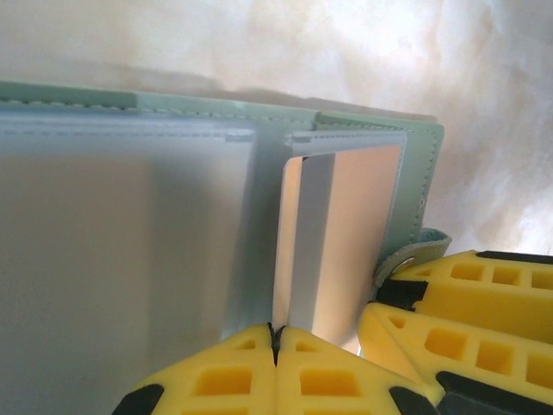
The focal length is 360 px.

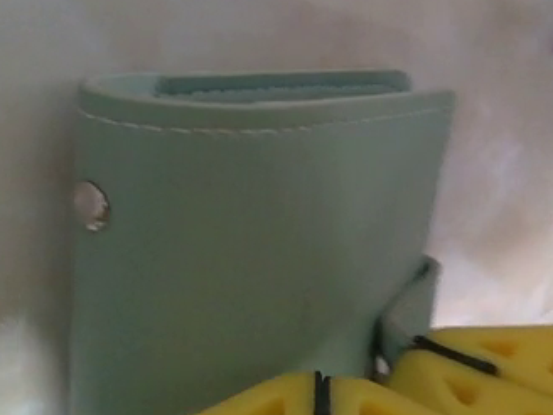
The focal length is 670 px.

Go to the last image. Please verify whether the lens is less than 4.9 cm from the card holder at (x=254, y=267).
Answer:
nope
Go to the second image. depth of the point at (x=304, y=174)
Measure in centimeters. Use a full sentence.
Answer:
The distance between the lens and the point at (x=304, y=174) is 9.3 cm.
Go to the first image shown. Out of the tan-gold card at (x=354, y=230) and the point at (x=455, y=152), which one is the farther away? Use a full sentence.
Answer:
Of the tan-gold card at (x=354, y=230) and the point at (x=455, y=152), the more distant from the viewpoint is the point at (x=455, y=152).
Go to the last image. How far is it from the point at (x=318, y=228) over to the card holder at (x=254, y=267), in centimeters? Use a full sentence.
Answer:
From the point at (x=318, y=228) to the card holder at (x=254, y=267) it is 1.2 cm.
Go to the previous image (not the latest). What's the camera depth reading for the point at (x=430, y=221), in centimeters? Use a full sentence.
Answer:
Seen from the camera, the point at (x=430, y=221) lies at a depth of 14.7 cm.
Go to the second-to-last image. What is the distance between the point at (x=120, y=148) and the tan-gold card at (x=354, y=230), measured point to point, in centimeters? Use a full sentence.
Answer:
A string stretched from the point at (x=120, y=148) to the tan-gold card at (x=354, y=230) would measure 7.3 cm.
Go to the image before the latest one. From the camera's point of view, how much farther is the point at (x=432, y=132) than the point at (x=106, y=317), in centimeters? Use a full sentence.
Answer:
The additional distance from the camera to the point at (x=432, y=132), beyond the point at (x=106, y=317), is 4.6 cm.
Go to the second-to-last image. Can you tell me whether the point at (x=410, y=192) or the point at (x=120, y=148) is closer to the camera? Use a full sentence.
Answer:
Between the point at (x=410, y=192) and the point at (x=120, y=148), the one that comes first in depth is the point at (x=120, y=148).
